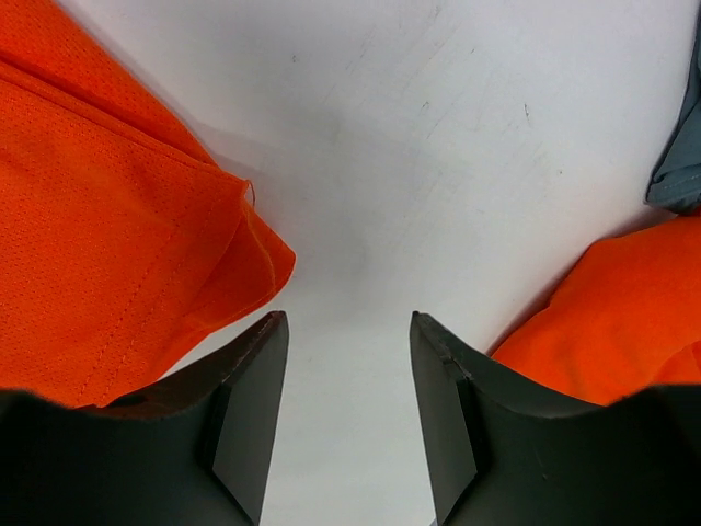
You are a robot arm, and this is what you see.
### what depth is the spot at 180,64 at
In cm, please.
12.7 cm

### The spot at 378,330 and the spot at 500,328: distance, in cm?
9.3 cm

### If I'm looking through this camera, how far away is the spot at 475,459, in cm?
7.1 cm

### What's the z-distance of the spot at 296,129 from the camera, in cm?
15.2 cm

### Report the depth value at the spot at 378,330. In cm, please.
22.5 cm

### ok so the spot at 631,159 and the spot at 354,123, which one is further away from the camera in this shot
the spot at 631,159

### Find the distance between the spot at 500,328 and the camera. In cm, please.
27.1 cm

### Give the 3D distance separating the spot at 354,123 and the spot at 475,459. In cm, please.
12.4 cm

